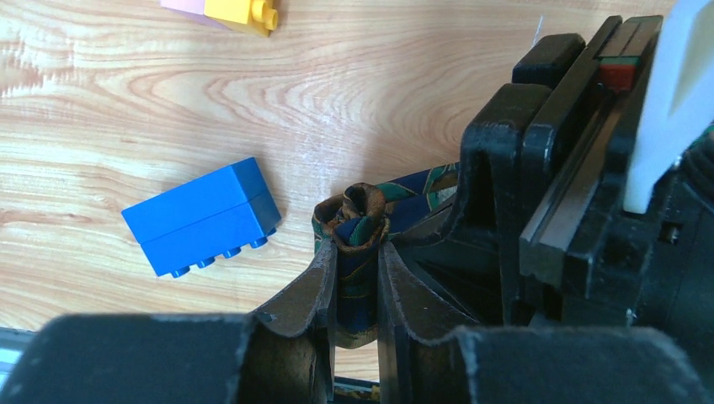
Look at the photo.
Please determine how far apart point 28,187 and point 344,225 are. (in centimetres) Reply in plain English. Point 28,187 and point 344,225 are 20.9 centimetres apart.
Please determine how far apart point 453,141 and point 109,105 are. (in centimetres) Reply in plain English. Point 453,141 and point 109,105 are 19.0 centimetres apart.
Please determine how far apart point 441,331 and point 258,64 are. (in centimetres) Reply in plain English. Point 441,331 and point 258,64 are 17.1 centimetres apart.
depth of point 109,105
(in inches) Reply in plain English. In camera coordinates, point 109,105 has a depth of 7.8 inches.
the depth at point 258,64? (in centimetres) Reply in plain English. In camera coordinates, point 258,64 has a depth of 19.0 centimetres.
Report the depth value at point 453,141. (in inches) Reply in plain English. Measured from the camera, point 453,141 is 7.6 inches away.
